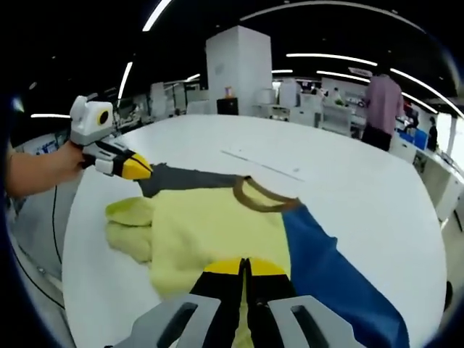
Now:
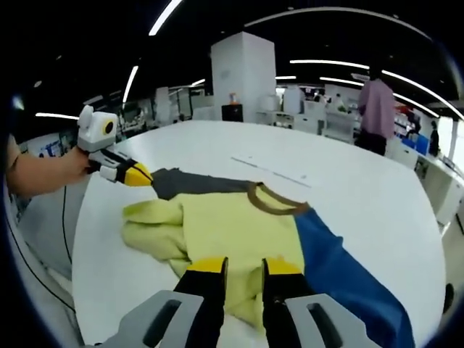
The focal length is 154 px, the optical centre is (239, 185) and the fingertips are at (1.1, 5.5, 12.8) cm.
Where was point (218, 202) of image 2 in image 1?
[203, 198]
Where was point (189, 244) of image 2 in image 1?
[171, 245]
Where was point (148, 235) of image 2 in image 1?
[129, 236]
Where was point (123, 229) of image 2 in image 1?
[106, 229]
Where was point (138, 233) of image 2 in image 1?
[120, 233]
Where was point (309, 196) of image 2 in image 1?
[302, 192]
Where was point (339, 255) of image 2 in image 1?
[332, 257]
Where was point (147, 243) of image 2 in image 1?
[128, 244]
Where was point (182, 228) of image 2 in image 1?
[161, 228]
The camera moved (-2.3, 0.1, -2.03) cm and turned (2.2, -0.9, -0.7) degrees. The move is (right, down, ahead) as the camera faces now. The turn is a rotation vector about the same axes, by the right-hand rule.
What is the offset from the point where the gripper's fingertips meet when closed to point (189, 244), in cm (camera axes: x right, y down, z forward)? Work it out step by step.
In image 1: (171, 245)
Lens distortion: too large to triangulate
Depth by eye ~ 18.5 cm
Right of the camera ~ -6.6 cm
Down from the camera ~ 7.8 cm
From the fingertips = (right, down, depth) - fingertips = (-6.6, 7.8, 18.5) - (1.1, 5.5, 12.8) = (-7.7, 2.3, 5.7) cm
Between the fingers? no
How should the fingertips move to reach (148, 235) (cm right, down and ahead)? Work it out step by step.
In image 1: (129, 236)
Lens distortion: too large to triangulate
Depth by eye ~ 19.9 cm
Right of the camera ~ -14.2 cm
Down from the camera ~ 7.8 cm
From the fingertips = (right, down, depth) - fingertips = (-14.2, 7.8, 19.9) - (1.1, 5.5, 12.8) = (-15.3, 2.3, 7.1) cm
Between the fingers? no
